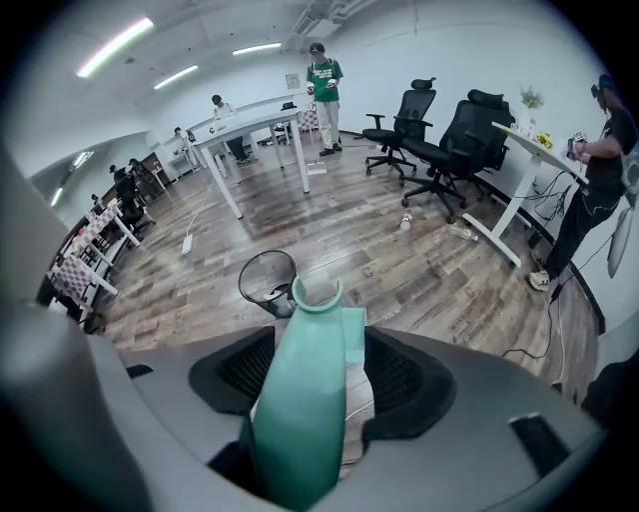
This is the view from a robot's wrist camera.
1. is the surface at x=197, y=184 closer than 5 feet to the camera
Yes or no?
no
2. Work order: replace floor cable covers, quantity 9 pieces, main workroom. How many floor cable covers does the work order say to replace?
The work order says to replace 9 pieces.
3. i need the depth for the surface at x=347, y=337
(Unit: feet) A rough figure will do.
2 feet
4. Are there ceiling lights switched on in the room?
Yes, several long ceiling lights are on.
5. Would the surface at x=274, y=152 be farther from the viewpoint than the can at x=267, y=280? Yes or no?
yes
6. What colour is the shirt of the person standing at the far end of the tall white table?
Green
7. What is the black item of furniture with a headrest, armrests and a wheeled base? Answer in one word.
Chair
